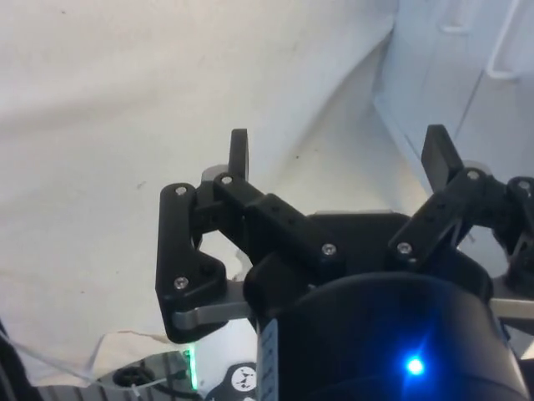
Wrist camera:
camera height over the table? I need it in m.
0.52m
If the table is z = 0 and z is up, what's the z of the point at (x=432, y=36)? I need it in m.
0.09m
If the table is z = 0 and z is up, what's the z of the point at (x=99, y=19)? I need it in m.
0.02m
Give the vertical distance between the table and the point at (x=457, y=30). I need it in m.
0.14m
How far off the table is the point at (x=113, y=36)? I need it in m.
0.02m
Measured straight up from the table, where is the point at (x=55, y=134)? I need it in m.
0.02m
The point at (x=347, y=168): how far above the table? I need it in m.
0.00m
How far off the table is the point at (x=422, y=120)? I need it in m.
0.12m
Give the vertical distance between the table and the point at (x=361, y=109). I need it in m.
0.00m
